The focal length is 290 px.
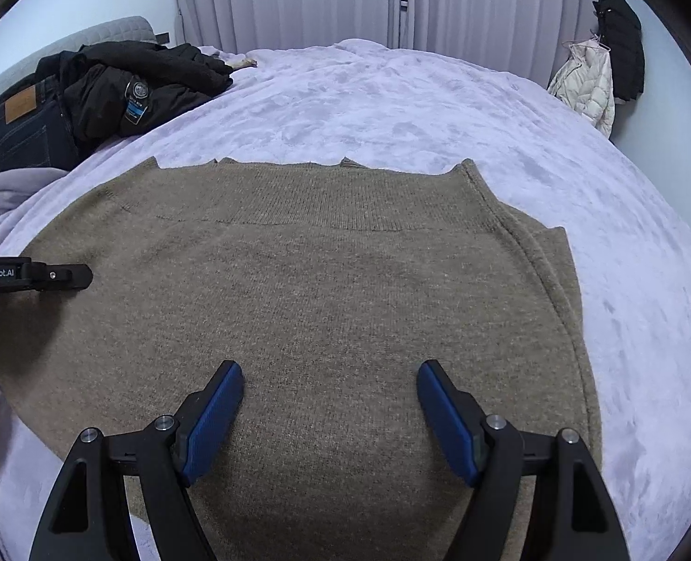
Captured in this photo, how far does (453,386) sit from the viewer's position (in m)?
0.094

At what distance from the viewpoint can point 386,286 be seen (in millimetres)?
155

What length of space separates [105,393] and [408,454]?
15.6 cm

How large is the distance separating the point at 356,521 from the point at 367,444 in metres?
0.034

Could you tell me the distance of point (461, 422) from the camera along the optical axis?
2.91 inches

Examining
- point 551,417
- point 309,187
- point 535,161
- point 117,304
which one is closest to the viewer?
point 551,417

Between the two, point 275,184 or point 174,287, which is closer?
point 174,287

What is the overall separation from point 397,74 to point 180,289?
670 mm

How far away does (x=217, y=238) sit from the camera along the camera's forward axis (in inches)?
7.13

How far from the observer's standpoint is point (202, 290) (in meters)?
0.151

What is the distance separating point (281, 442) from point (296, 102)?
446 millimetres

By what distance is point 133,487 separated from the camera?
7.8 centimetres

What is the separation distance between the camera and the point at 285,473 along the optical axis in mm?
93

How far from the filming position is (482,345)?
12.7 cm

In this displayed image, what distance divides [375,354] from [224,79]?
27.28 inches

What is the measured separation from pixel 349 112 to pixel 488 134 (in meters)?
0.193

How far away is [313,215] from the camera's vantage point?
0.200 m

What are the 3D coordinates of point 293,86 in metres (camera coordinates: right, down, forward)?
(-0.098, -0.393, 0.472)

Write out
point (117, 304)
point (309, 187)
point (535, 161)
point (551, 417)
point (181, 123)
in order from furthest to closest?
point (181, 123) → point (535, 161) → point (309, 187) → point (117, 304) → point (551, 417)

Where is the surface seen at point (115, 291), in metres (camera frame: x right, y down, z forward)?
(-0.156, 0.006, 0.149)

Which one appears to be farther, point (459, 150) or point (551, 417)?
point (459, 150)

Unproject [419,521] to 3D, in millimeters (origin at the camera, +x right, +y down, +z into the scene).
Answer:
(32, 96, 81)

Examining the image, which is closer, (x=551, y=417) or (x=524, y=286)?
(x=551, y=417)
